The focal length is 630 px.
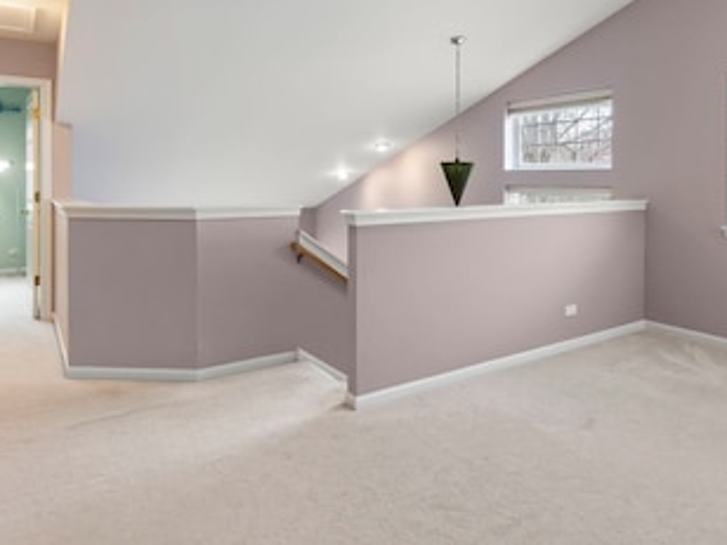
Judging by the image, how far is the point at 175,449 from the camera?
334 centimetres

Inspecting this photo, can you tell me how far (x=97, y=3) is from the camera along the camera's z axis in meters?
3.99

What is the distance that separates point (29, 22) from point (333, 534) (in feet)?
15.4

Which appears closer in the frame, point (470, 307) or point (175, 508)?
point (175, 508)

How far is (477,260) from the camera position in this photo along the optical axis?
401 cm

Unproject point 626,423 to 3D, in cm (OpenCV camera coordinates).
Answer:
(138, 79, 319)

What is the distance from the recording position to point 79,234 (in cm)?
444

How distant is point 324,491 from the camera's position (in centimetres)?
280

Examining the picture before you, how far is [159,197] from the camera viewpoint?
6.68 metres

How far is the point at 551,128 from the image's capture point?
18.7 ft

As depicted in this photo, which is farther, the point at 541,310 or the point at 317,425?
the point at 541,310

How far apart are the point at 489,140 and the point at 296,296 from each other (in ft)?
9.30

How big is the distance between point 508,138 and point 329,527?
175 inches

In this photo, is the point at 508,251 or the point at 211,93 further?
the point at 211,93

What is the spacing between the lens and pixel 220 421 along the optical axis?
12.0 ft

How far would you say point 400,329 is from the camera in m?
3.77

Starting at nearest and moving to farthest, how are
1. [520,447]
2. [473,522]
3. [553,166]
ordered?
[473,522], [520,447], [553,166]

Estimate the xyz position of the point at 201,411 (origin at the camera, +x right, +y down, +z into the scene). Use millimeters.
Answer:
(-806, 716, 3817)

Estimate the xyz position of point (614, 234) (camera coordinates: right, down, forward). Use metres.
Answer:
(1.97, -0.28, 4.64)

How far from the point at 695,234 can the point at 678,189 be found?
38cm

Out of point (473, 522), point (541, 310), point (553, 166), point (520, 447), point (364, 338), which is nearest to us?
point (473, 522)

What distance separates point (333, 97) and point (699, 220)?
3.24m

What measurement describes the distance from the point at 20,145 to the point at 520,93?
22.0 feet
